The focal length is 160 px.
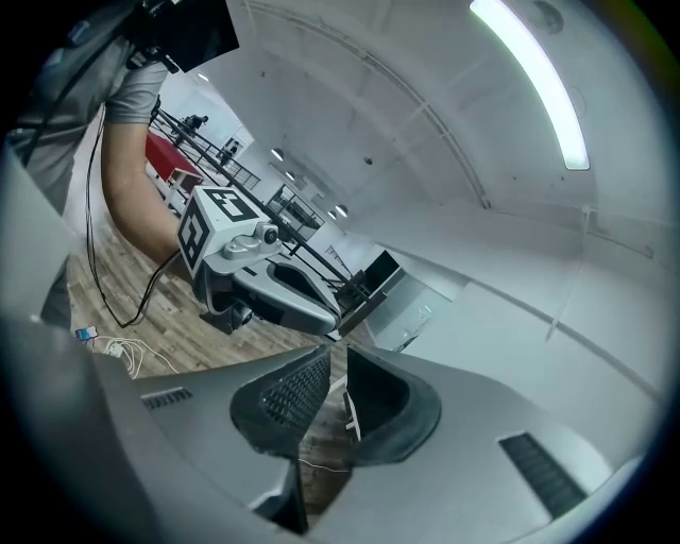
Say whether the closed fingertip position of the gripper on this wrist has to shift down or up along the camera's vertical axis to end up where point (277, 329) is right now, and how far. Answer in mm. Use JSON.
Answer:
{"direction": "down", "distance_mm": 819}

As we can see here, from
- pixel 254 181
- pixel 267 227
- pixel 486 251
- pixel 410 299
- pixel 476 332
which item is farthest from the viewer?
pixel 254 181

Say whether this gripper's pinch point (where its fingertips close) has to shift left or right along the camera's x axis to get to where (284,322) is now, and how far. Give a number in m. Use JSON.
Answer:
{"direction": "left", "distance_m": 0.049}

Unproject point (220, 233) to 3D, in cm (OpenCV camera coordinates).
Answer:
(-11.7, -3.6, 13.4)

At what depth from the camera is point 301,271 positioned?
0.190m

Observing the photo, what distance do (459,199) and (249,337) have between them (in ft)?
14.516

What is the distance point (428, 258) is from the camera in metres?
2.584

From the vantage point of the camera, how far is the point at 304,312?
0.145m

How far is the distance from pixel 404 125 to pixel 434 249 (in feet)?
8.045

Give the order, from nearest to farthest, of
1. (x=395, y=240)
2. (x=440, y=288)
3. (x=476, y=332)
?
(x=476, y=332) < (x=395, y=240) < (x=440, y=288)

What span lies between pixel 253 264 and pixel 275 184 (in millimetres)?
7607

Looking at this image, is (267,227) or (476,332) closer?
(267,227)

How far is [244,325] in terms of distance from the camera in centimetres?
174.5

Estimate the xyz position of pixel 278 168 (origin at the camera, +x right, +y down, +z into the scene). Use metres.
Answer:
(-2.631, -4.339, 5.966)

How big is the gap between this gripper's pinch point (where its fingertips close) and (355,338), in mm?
4362

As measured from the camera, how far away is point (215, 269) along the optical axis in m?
0.130

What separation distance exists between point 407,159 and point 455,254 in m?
2.460

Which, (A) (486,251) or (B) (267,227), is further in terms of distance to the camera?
(A) (486,251)

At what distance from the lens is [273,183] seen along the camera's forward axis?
6.199m

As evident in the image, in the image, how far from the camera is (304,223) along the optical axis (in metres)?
6.459

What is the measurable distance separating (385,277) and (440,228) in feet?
10.991

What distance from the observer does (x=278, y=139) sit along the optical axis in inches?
228.83

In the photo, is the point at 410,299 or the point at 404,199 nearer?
the point at 404,199

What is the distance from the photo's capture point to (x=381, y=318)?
5627 millimetres

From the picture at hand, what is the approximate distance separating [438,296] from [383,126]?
15.541 feet

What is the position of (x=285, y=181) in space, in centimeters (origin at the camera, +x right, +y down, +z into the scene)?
(-237.2, -381.4, 620.5)

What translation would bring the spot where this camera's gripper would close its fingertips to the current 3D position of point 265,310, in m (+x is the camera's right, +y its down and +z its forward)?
(-0.067, -0.013, 0.040)
